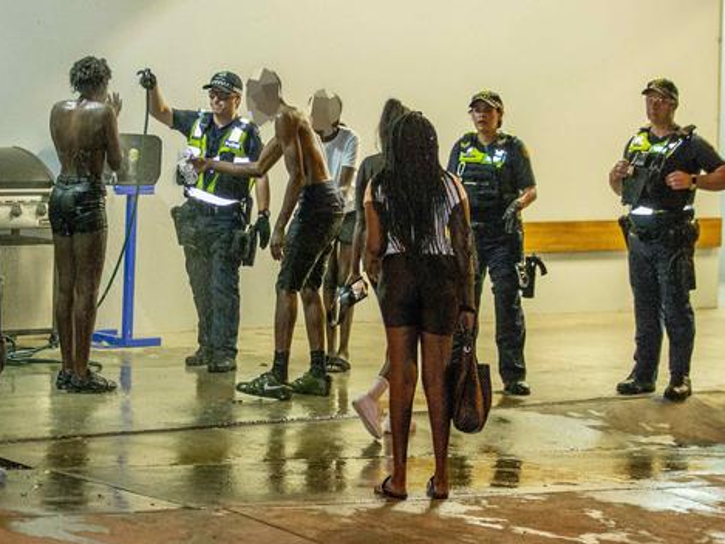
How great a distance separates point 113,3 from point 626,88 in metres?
5.49

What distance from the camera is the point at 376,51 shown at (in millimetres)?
15755

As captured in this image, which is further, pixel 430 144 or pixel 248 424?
pixel 248 424

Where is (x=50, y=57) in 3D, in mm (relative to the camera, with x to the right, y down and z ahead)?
(-2482, -1702, 13886)

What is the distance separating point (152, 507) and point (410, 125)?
220cm

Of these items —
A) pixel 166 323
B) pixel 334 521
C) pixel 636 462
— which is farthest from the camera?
pixel 166 323

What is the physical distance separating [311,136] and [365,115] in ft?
13.6

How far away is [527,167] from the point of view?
12128 mm

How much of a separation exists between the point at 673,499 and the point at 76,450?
3302 millimetres

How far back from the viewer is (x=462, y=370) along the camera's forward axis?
8.50m

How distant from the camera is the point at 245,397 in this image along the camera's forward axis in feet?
38.2

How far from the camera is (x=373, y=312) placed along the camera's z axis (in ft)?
52.8

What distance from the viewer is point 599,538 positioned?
7873 mm

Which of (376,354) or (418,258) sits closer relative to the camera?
(418,258)

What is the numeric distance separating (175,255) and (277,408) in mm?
3827

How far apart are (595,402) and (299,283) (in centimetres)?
215

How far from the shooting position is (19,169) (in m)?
13.1

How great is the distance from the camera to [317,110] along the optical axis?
43.0 feet

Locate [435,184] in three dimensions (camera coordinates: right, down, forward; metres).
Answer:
(0.35, -0.42, 8.47)

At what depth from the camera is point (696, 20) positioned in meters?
17.4

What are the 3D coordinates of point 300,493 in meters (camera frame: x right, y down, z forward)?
(-0.31, 1.11, 8.73)

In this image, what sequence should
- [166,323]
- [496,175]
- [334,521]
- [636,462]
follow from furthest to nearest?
[166,323]
[496,175]
[636,462]
[334,521]

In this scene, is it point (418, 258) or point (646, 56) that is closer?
point (418, 258)
